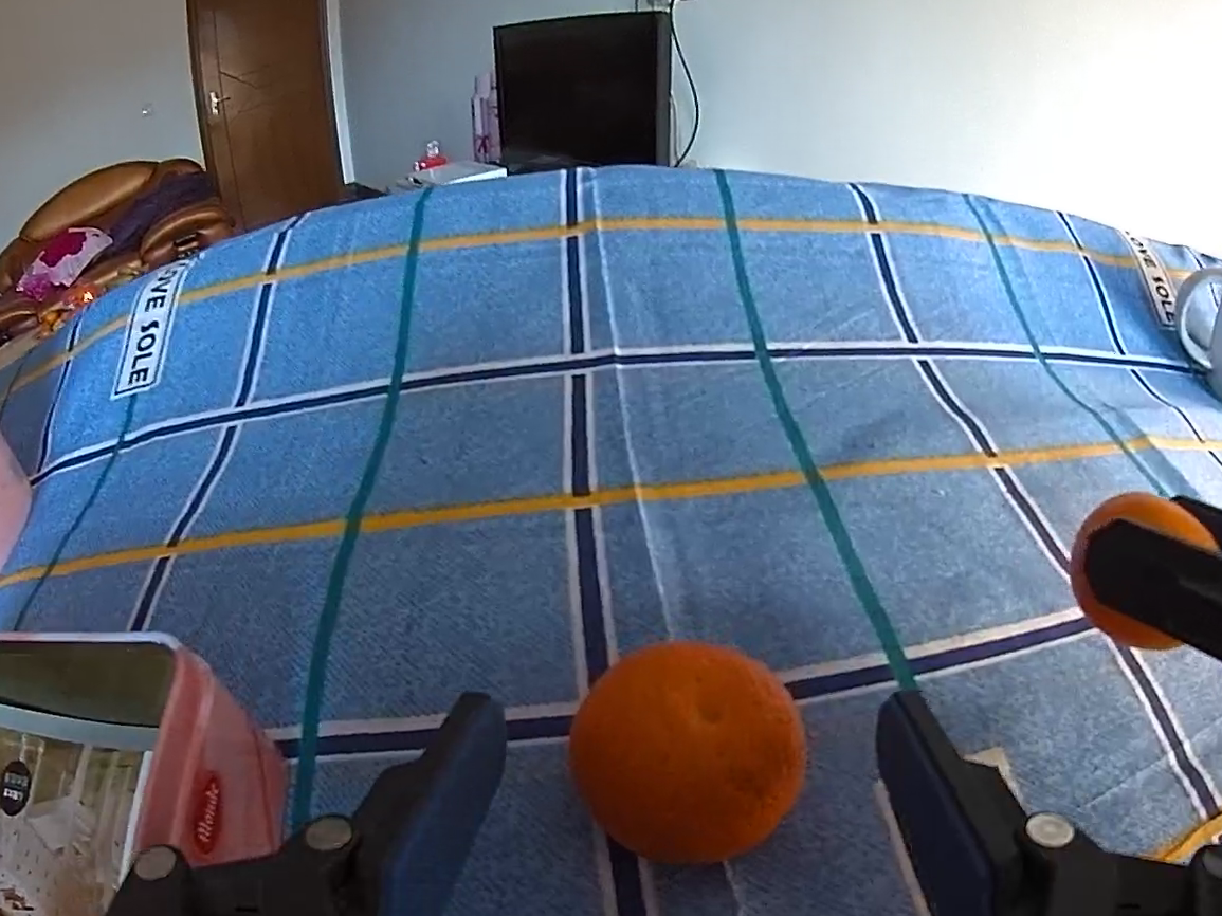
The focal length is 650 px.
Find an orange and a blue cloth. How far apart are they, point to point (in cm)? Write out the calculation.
Orange: at (689, 751), depth ≈ 11.2 cm
Blue cloth: at (710, 405), depth ≈ 24.6 cm
Difference in the image plane ≈ 8.9 cm
Depth difference = 24.6 - 11.2 = 13.4 cm
Total distance = sqrt(difference in the image plane^2 + depth difference^2) = sqrt(8.9^2 + 13.4^2) = 16.1 cm
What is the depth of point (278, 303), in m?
0.251
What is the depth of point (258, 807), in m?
0.113
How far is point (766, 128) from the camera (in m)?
1.272
